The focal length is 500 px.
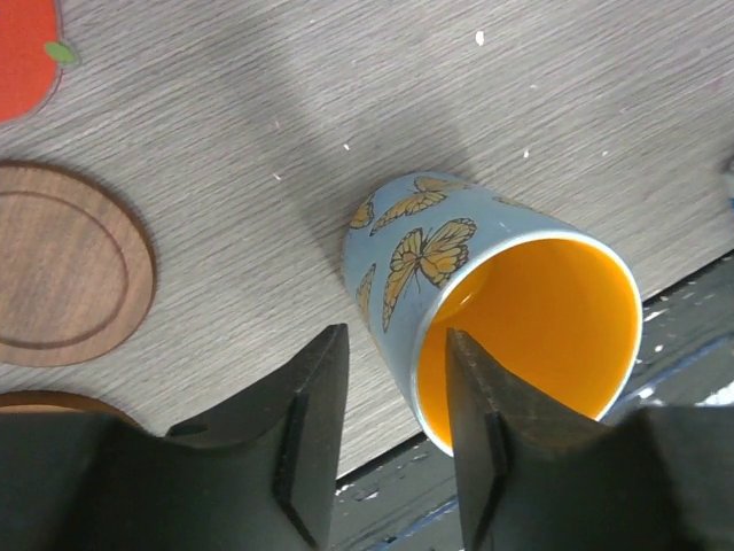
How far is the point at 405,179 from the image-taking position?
23.1 cm

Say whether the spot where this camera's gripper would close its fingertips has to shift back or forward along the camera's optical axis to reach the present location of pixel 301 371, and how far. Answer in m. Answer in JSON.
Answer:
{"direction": "back", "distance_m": 0.042}

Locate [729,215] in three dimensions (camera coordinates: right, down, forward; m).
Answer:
(0.235, -0.039, 0.301)

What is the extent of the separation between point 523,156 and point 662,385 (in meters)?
0.209

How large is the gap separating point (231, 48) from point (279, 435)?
18.2cm

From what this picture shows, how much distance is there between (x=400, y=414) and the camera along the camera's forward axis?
293 mm

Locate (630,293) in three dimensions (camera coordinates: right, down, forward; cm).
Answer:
(8.5, 0.6, 15.4)

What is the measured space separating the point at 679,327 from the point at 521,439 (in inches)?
12.76

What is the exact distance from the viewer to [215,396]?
0.855 ft

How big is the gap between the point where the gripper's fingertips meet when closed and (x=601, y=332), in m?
0.081

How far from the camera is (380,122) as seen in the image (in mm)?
231

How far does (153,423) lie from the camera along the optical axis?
258 mm

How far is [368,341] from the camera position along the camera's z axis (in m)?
0.271

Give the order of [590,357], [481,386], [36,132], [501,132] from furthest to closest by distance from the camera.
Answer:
[501,132] → [36,132] → [590,357] → [481,386]

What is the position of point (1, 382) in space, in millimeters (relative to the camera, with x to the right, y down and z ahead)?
(-164, 48, 234)

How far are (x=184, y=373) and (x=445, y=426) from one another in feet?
0.489

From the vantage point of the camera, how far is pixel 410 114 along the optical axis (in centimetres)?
23.3

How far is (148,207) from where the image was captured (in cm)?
22.1

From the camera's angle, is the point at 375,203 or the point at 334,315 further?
the point at 334,315

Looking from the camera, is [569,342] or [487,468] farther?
[569,342]

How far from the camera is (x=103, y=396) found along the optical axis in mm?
247

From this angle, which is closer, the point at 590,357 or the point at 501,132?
the point at 590,357

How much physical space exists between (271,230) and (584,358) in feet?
0.486

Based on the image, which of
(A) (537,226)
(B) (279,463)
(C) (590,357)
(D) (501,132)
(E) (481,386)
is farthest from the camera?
(D) (501,132)

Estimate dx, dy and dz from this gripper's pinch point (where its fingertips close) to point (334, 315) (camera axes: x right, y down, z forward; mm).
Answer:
(-24, 2, 111)

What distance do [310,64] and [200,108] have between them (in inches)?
1.97

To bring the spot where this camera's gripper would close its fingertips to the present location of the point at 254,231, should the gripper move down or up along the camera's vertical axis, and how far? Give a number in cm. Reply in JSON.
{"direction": "up", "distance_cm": 3.9}
